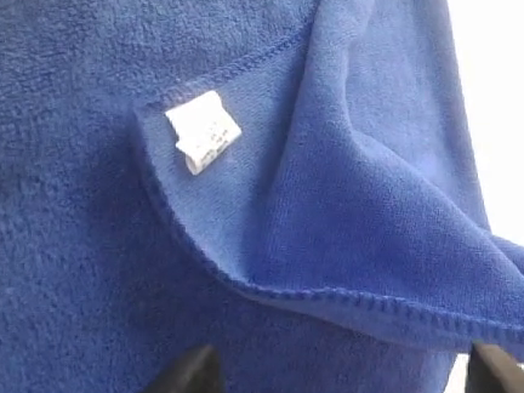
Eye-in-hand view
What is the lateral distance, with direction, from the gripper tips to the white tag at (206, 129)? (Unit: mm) left 42
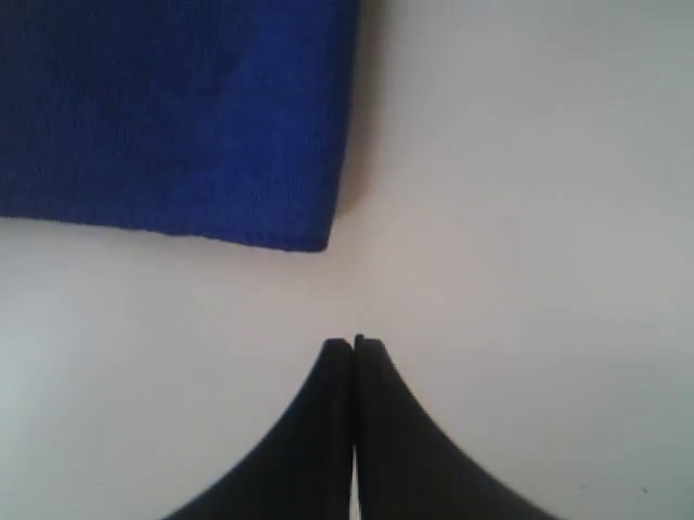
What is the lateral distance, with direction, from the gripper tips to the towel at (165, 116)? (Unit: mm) left 63
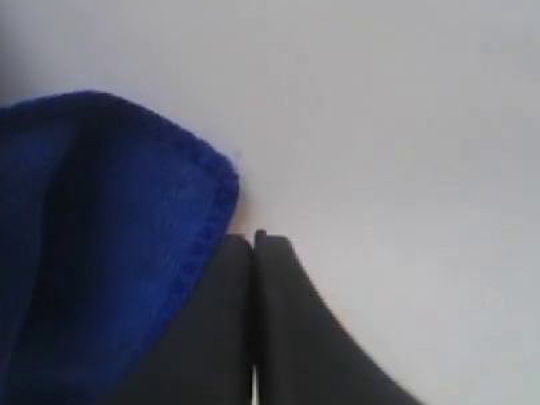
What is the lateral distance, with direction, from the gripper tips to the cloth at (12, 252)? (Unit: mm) left 56
